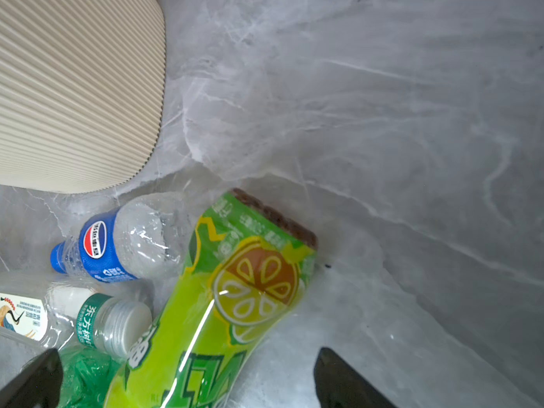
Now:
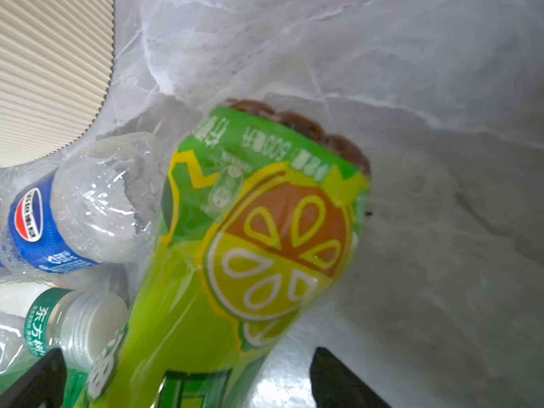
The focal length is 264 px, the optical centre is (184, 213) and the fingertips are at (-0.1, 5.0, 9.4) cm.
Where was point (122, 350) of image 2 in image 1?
[155, 337]
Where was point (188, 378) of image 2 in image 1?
[196, 357]
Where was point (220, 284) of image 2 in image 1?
[220, 300]
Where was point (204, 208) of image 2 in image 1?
[215, 253]
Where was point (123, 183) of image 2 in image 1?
[163, 227]
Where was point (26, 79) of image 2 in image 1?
[95, 142]
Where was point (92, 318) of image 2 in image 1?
[128, 318]
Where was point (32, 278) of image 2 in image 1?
[84, 284]
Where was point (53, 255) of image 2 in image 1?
[107, 269]
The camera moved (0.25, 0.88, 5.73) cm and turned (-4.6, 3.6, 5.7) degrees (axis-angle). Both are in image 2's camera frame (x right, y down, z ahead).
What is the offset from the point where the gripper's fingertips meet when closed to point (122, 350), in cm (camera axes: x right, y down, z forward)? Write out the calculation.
Same point in image 1: (155, 337)
Lens distortion: small, but non-square pixels can throw off triangulation
Depth by eye ≈ 9.3 cm
Right of the camera ≈ -2.2 cm
Down from the camera ≈ 4.5 cm
Offset = (right, down, depth) - fingertips = (-2.2, 4.5, 9.3) - (-0.1, 5.0, 9.4) = (-2.1, -0.5, -0.1) cm
Between the fingers? maybe
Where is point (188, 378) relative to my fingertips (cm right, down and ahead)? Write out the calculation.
Same point in image 1: (196, 357)
Lens distortion: small, but non-square pixels can throw off triangulation
Depth by eye ≈ 8.2 cm
Right of the camera ≈ 0.1 cm
Down from the camera ≈ 4.8 cm
Offset = (right, down, depth) - fingertips = (0.1, 4.8, 8.2) - (-0.1, 5.0, 9.4) = (0.2, -0.2, -1.2) cm
Between the fingers? yes
